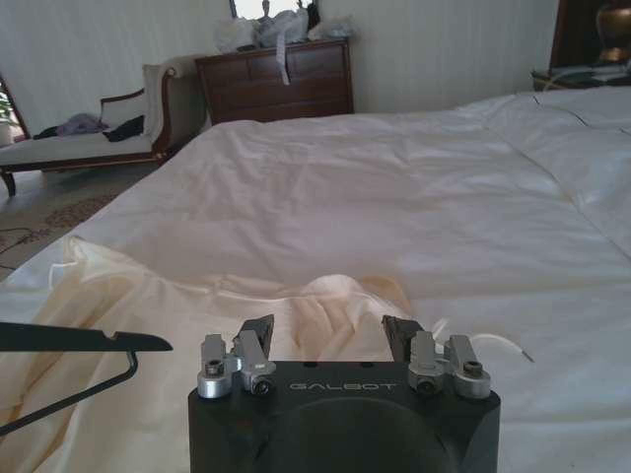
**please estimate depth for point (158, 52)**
341.4 centimetres

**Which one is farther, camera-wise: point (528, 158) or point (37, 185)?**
Point (37, 185)

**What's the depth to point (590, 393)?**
35.3 centimetres

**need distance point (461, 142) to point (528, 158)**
22.9 centimetres

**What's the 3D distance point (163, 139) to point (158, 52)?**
100.5 centimetres

